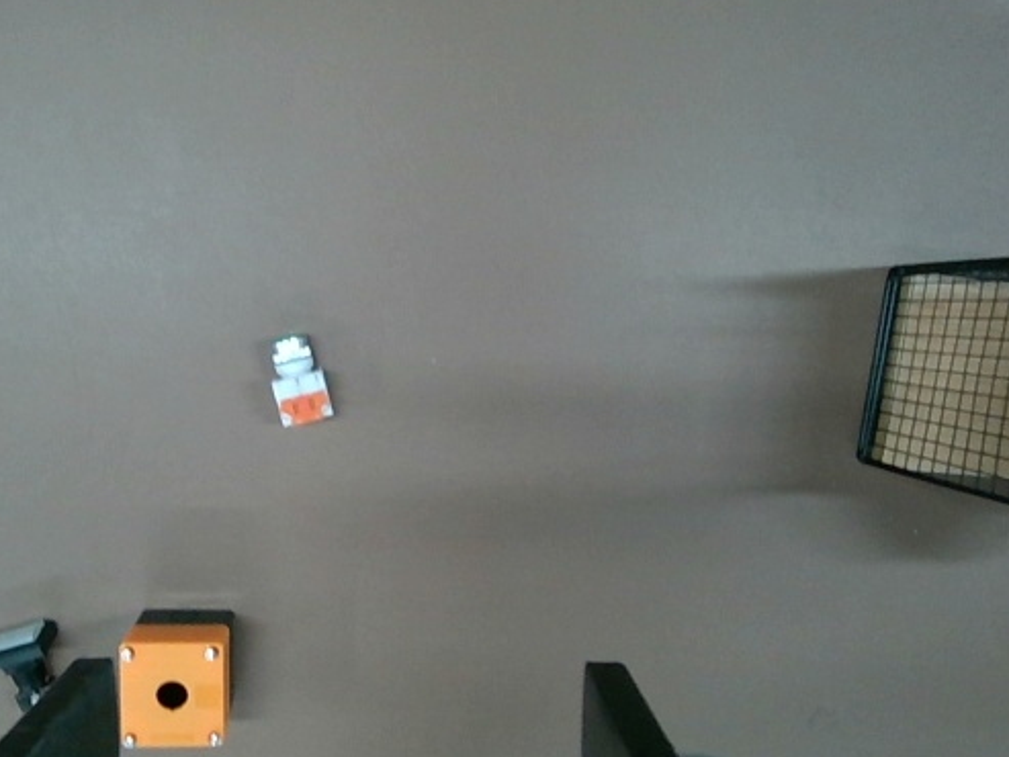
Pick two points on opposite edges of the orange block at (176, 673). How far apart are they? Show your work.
Real size ≈ 9.6 cm
Edges: (176, 610), (176, 745)
Size in pixels = 745 − 610 = 135 px
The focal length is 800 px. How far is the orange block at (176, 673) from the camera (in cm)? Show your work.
Depth = focal length × real size / size in pixels = 800 × 9.6 / 135 = 56.9 cm
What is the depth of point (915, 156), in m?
0.61
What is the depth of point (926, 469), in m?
0.58
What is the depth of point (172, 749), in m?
0.62
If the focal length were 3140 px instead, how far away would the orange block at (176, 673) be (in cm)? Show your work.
Depth = focal length × real size / size in pixels = 3140 × 9.6 / 135 = 223.3 cm
